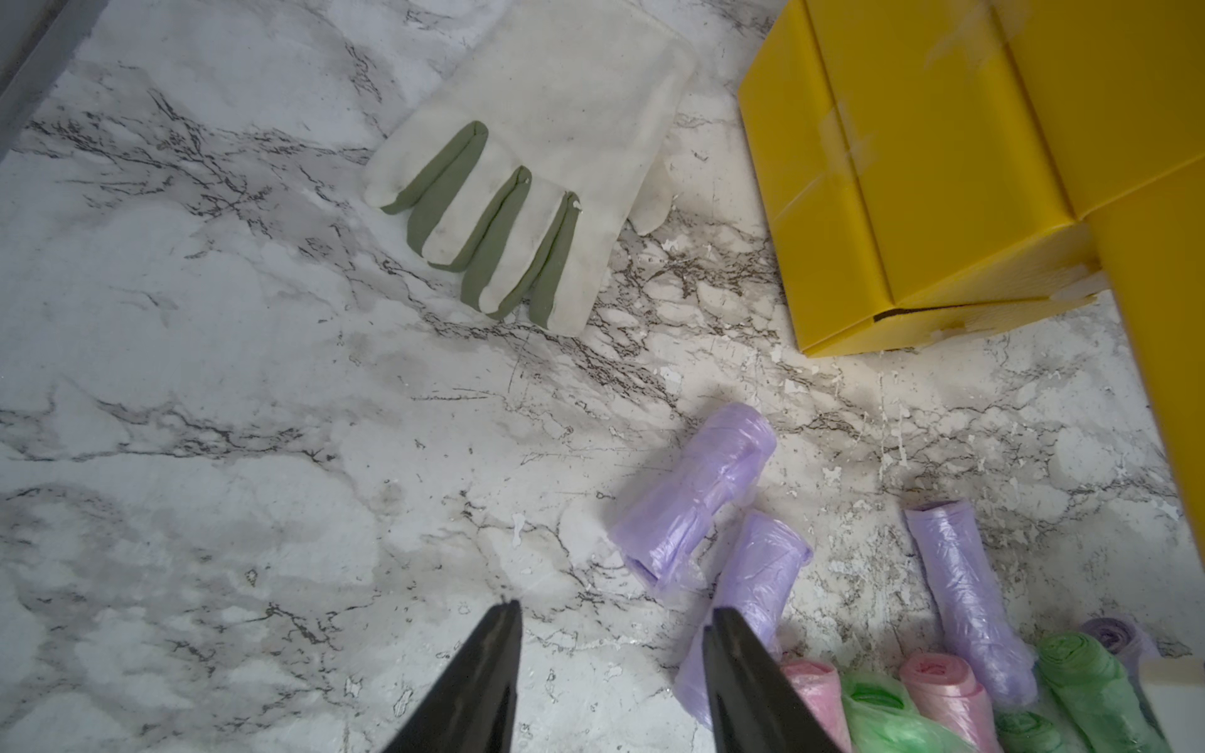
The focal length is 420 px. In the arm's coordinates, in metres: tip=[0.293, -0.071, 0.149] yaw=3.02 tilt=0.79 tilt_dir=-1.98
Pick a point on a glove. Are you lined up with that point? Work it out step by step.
Glove: at (516, 163)
Going straight down, the gripper lands at: (539, 563)
Offset right in the picture ≈ -0.024 m
Offset up in the picture ≈ 0.216 m
Picture right, in the arm's axes = (cos(yaw), sin(yaw)) = (cos(3.02), sin(3.02)) = (-0.993, 0.121)
Picture up, in the arm's axes = (-sin(yaw), cos(yaw)) = (-0.121, -0.993)
Move = offset right * picture right + offset up * picture up = -0.024 * (-0.993, 0.121) + 0.216 * (-0.121, -0.993) = (-0.002, -0.217) m
Target = tip + move = (0.293, -0.071) + (-0.002, -0.217) = (0.291, -0.288) m
Length of the move = sqrt((-0.002)^2 + (-0.217)^2) = 0.217 m
Lined up (within 0.02 m)? 0.217 >= 0.02, so no
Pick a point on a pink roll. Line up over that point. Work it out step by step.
Pink roll: at (947, 694)
Going straight down, the gripper lands at: (539, 563)
Offset right in the picture ≈ 0.219 m
Offset up in the picture ≈ -0.067 m
Picture right, in the arm's axes = (cos(yaw), sin(yaw)) = (cos(3.02), sin(3.02)) = (-0.993, 0.121)
Picture up, in the arm's axes = (-sin(yaw), cos(yaw)) = (-0.121, -0.993)
Move = offset right * picture right + offset up * picture up = 0.219 * (-0.993, 0.121) + (-0.067) * (-0.121, -0.993) = (-0.209, 0.093) m
Target = tip + move = (0.293, -0.071) + (-0.209, 0.093) = (0.084, 0.022) m
Length of the move = sqrt((-0.209)^2 + 0.093^2) = 0.229 m
Already lined up (within 0.02 m)? 0.229 >= 0.02, so no
